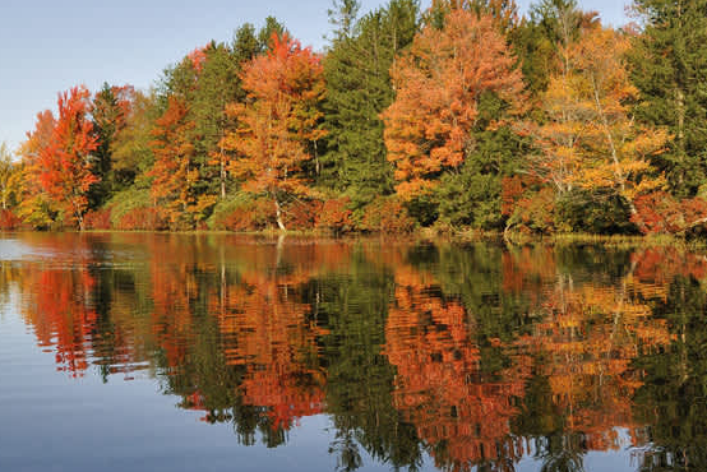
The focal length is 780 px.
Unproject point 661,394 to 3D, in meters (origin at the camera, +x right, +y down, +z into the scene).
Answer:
(4.17, 2.13, 10.93)

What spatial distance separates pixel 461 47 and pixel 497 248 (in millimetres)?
16914

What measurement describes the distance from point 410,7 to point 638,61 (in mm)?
22662

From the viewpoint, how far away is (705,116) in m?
42.8

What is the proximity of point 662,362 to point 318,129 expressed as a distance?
55.0m

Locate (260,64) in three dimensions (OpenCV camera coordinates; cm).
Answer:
(-781, -1447, 6495)

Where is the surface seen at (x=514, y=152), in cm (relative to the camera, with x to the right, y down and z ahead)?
(1038, -542, 5031)

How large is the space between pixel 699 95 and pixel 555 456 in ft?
128

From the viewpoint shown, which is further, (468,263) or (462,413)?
(468,263)

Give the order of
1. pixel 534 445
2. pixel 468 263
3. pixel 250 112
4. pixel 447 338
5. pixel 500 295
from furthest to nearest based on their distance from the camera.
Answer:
pixel 250 112, pixel 468 263, pixel 500 295, pixel 447 338, pixel 534 445

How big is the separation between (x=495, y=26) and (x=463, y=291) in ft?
132

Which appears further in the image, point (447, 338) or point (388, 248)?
point (388, 248)

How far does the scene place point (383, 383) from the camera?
38.7 ft

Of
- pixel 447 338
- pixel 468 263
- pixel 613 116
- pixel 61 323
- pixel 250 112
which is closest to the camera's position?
pixel 447 338

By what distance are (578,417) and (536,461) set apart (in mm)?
1607

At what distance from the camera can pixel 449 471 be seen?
27.2 ft

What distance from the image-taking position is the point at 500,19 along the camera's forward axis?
62267 mm

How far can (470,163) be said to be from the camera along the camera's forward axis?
5012cm

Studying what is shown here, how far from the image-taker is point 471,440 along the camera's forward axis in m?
9.14

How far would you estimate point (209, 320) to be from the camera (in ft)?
59.7

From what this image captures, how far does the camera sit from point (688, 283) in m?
23.7

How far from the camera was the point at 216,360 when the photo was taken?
13804 mm

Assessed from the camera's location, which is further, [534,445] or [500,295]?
[500,295]
